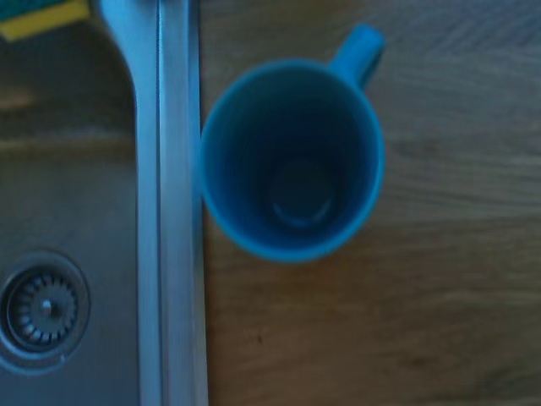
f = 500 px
The z-distance from the camera to point [234, 57] is 35 centimetres.
Measured in 3D, the distance from point [372, 336] to point [98, 90] is 24 centimetres.
Relative to the camera, point [304, 353] sits at a depth of 31 centimetres.
A string stretched from point [304, 353] to point [462, 233] would measure 12 centimetres.
Along the camera's viewing axis, point [98, 90] is 35 centimetres out.
Going straight from point [83, 86] to point [234, 57] covers 11 centimetres.
Point [462, 233] is at a depth of 31 centimetres.
